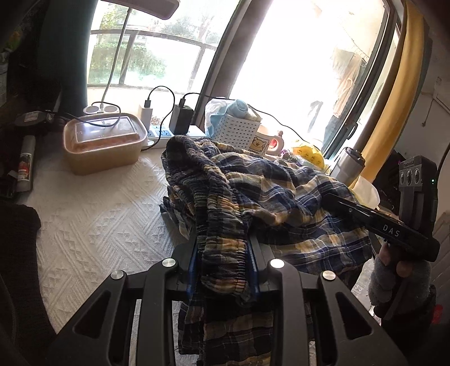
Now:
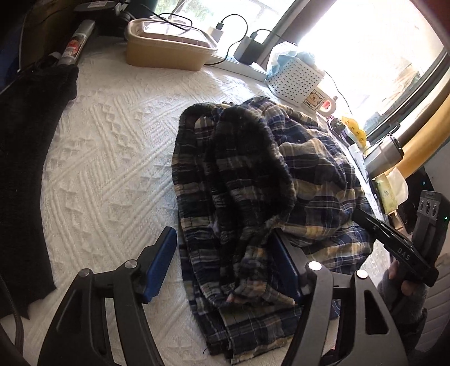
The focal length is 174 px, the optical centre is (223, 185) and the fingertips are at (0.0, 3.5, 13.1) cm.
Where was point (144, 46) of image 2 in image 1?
[79, 161]
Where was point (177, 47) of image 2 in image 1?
[108, 151]
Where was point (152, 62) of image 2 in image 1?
[93, 169]
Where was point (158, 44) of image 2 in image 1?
[91, 154]
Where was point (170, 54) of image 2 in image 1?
[105, 158]
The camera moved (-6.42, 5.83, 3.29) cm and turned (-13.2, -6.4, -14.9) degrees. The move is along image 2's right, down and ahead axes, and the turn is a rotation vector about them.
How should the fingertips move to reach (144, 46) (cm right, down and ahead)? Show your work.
In image 1: (79, 161)
Lens distortion: too large to triangulate
Depth by eye ≈ 17.0 cm
Right of the camera ≈ -11.4 cm
Down from the camera ≈ -20.1 cm
From the fingertips = (right, down, depth) - fingertips = (-11.4, -20.1, 17.0) - (0.0, 3.5, 13.1) = (-11.4, -23.6, 3.9) cm
If I closed now, would that point be between the fingertips? no
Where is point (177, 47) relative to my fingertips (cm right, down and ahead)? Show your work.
In image 1: (108, 151)
Lens distortion: too large to triangulate
Depth by eye ≈ 19.4 cm
Right of the camera ≈ -7.0 cm
Down from the camera ≈ -21.1 cm
From the fingertips = (right, down, depth) - fingertips = (-7.0, -21.1, 19.4) - (0.0, 3.5, 13.1) = (-7.0, -24.6, 6.3) cm
If I closed now, would that point be between the fingertips? no
